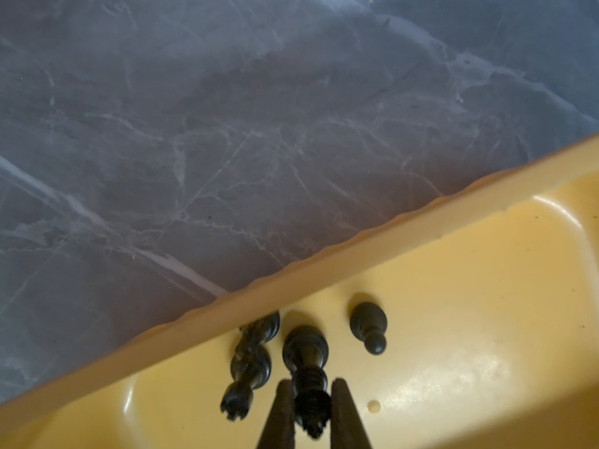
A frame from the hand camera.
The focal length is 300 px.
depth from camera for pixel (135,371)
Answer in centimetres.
6.7 centimetres.
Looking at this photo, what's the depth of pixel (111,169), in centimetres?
13.1 centimetres.
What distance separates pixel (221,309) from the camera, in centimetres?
6.4 centimetres.
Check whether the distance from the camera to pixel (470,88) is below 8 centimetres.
Nope.
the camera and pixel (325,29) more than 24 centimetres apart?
Nope.
